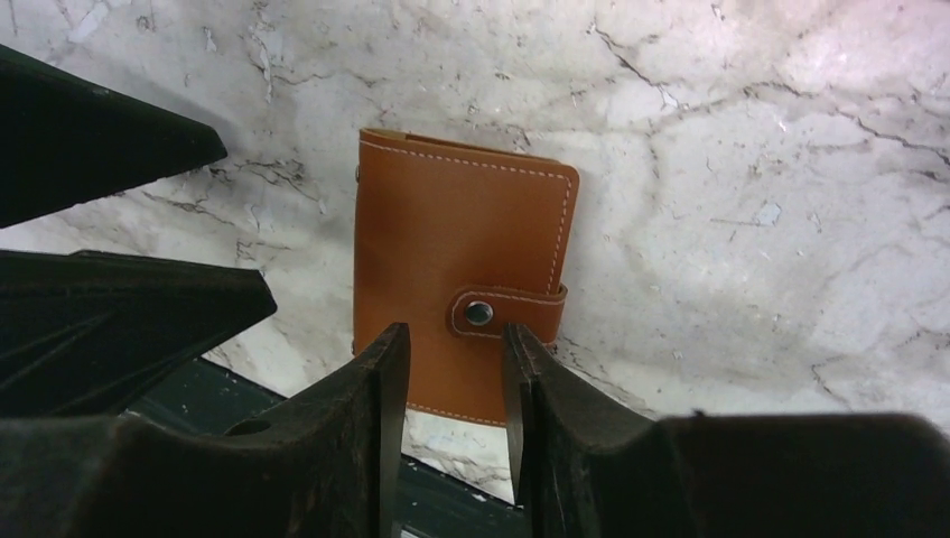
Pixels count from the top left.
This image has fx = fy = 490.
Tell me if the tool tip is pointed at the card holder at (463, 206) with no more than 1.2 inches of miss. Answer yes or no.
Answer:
yes
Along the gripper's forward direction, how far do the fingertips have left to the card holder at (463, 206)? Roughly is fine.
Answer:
Around 4 centimetres forward.
